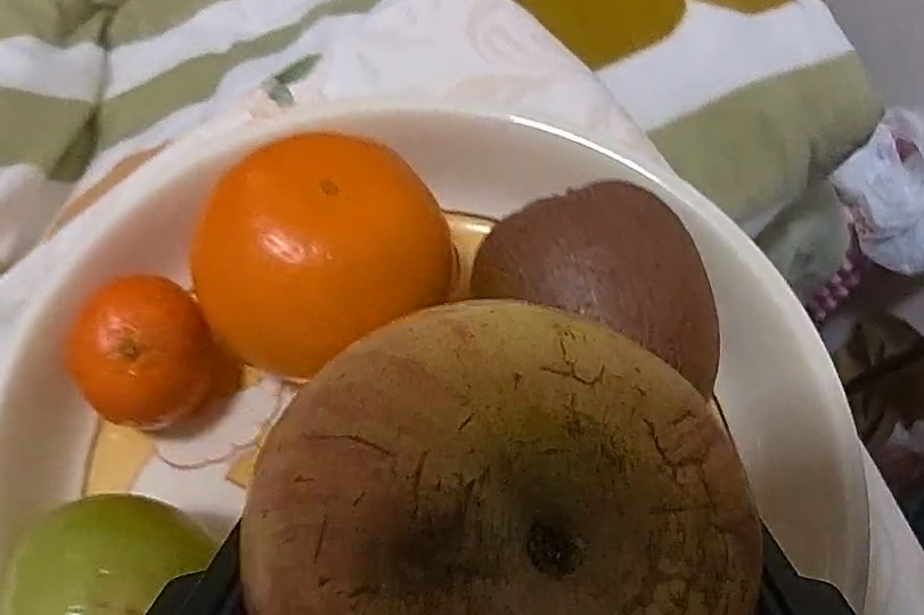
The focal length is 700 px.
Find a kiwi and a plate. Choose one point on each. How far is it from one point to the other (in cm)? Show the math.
Kiwi: pixel (602, 280), depth ≈ 14.2 cm
Plate: pixel (804, 418), depth ≈ 14.9 cm
Gap across the image ≈ 5.7 cm
Depth gap = 14.9 − 14.2 = 0.7 cm
Straight-line distance = √(gap across the image² + depth gap²) = √(5.7² + 0.7²) = 5.7 cm
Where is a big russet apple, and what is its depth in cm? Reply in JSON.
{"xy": [505, 585], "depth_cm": 6.7}
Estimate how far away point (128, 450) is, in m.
0.16
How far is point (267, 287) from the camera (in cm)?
13.6
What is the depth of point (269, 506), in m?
0.07
